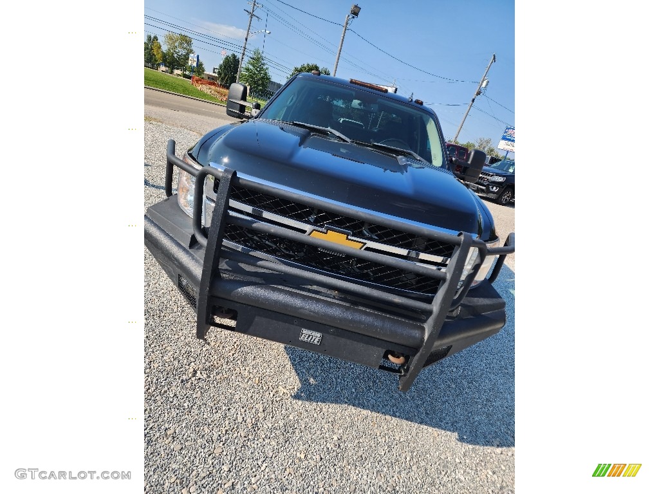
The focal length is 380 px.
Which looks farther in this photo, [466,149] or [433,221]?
[466,149]

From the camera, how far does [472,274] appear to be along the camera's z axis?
1.90 m

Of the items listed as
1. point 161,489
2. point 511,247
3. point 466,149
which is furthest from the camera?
point 466,149

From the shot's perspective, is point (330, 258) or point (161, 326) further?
point (161, 326)

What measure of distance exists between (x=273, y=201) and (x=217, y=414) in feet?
3.94

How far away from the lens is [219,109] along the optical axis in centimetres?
2377

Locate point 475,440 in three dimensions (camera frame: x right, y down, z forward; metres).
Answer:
(0.94, 1.25, 2.45)

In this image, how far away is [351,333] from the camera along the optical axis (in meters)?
1.84

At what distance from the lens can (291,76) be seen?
3.61 meters

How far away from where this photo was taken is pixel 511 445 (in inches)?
98.2

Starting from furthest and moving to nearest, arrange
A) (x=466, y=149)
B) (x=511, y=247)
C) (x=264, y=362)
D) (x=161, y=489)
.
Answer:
(x=466, y=149)
(x=264, y=362)
(x=511, y=247)
(x=161, y=489)

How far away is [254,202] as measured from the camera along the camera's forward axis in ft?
6.17

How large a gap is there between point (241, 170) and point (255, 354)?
1.30 m

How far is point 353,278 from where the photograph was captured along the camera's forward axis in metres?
1.93

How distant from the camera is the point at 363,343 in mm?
1856

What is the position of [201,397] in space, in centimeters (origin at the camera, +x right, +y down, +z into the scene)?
(-72, 85, 214)

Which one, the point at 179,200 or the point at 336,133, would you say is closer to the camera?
the point at 179,200

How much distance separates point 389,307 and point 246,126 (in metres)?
1.47

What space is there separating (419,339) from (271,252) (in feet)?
2.78

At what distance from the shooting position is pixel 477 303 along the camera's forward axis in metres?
2.19

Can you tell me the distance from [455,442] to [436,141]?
2.43 metres

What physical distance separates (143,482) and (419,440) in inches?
59.4

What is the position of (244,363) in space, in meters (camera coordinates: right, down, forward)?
(-0.55, 0.75, 2.46)
